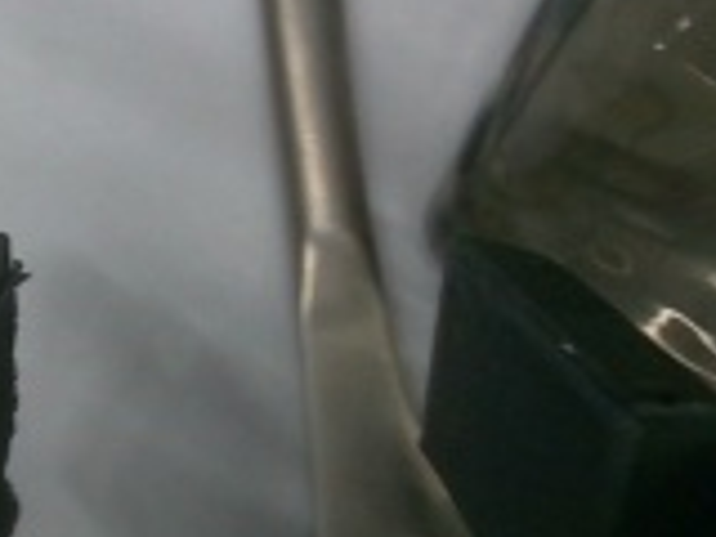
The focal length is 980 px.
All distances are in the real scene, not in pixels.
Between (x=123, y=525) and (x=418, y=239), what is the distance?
0.176ft

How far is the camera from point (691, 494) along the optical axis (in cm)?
7.3

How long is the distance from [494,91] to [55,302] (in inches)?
2.69

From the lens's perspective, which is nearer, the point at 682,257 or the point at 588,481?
the point at 588,481

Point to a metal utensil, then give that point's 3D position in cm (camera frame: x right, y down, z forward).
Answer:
(346, 400), at (-0.2, 1.6, 12.1)

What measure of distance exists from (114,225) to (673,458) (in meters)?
0.080

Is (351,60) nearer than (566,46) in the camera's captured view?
No

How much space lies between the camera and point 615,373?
0.076m

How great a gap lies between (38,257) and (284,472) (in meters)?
0.043

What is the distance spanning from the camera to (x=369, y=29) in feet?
0.478

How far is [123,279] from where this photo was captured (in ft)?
0.415

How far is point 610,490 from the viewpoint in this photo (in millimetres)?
72

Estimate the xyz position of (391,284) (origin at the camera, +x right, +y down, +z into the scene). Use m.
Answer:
(0.004, 0.002, 0.132)

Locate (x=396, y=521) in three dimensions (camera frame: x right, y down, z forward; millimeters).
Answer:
(4, 29, 117)

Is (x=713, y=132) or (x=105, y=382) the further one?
(x=105, y=382)

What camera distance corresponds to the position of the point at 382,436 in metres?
0.120

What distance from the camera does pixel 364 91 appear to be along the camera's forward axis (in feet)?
0.465

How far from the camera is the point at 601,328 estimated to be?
0.084 metres
